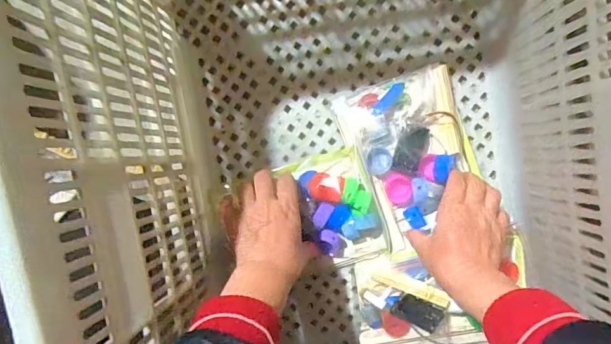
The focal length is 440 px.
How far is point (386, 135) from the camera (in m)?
0.50
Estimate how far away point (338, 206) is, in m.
0.51
